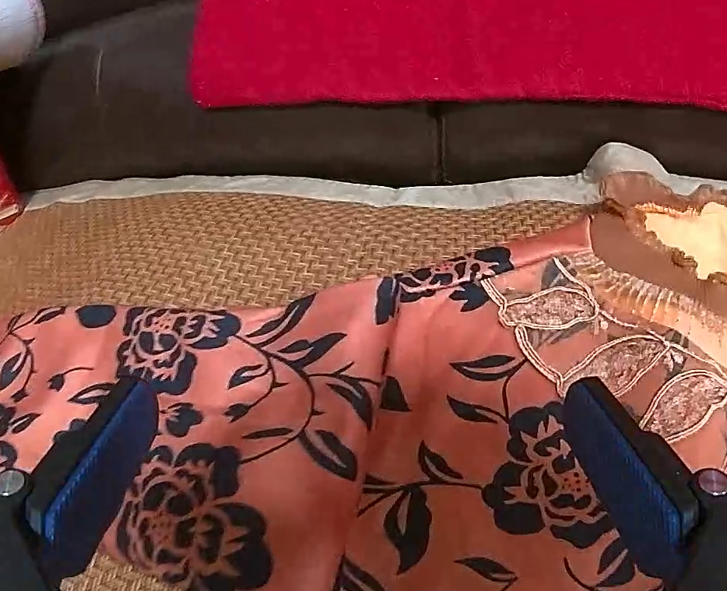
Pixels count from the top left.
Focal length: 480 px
Query: What depth does the camera see pixel (674, 385) at? (Unit: inches) Use a full sentence.
Result: Judging by eye, pixel (674, 385) is 7.3 in from the camera.
Query: How far is pixel (338, 305) from pixel (655, 202)? (Unit: inches) Use a full sentence.
Result: A straight line from pixel (338, 305) to pixel (655, 202) would be 8.3 in long.
Query: Quick one: pixel (655, 202) or pixel (445, 84), which is farther out from the camera? Use a full sentence.
Result: Of pixel (445, 84) and pixel (655, 202), the one farther from the camera is pixel (445, 84).
Query: need distance pixel (445, 84) to pixel (674, 385)
(Unit: inches) Use a full sentence.
Result: The vector from pixel (445, 84) to pixel (674, 385) has a length of 11.5 in.
Query: how far pixel (3, 374) from pixel (249, 487)
(Unit: inches) Use a full sentence.
Result: distance from pixel (3, 374) to pixel (249, 487) is roughly 7.5 in
Query: Find the depth of pixel (3, 374). (Unit: inches) Use a full sentence.
Result: Looking through the camera, pixel (3, 374) is about 9.1 in away.
Query: Which of pixel (249, 487) and pixel (223, 135) is at the greater distance from the camera? Use a full sentence.
Result: Of pixel (249, 487) and pixel (223, 135), the one farther from the camera is pixel (223, 135).
